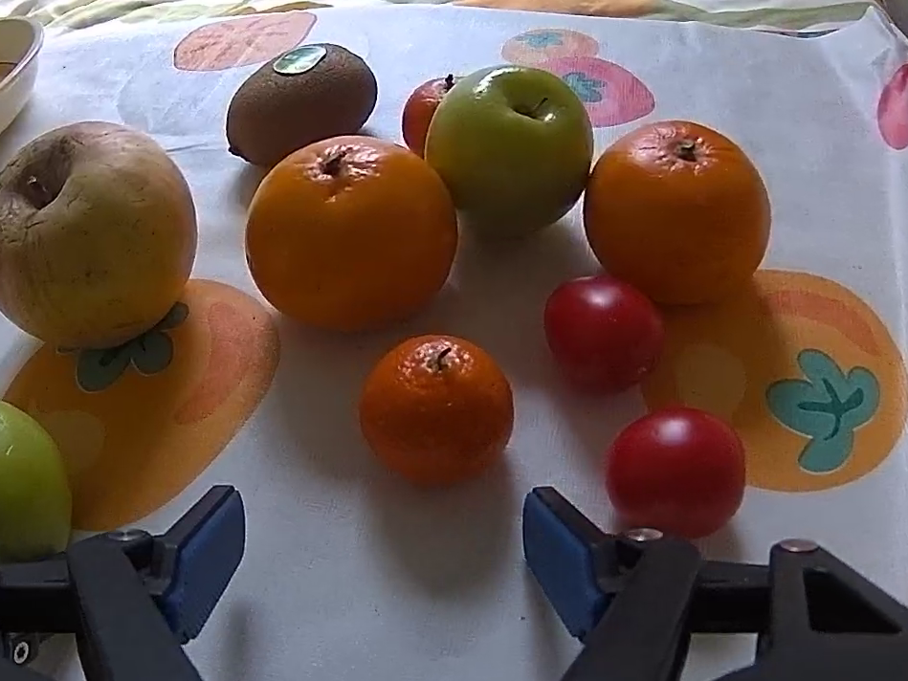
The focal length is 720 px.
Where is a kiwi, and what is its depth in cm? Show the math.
Location: (318, 91)
Edges: (226, 130), (371, 71)
Size in pixels = sqrt((371 - 226)^2 + (130 - 71)^2) = 157 px
Actual size: about 6.0 cm
Depth = focal length * actual size / size in pixels = 720 * 6.0 / 157 = 27.5 cm
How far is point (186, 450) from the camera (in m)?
0.19
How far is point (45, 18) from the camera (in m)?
0.98
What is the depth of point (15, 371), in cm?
21.9
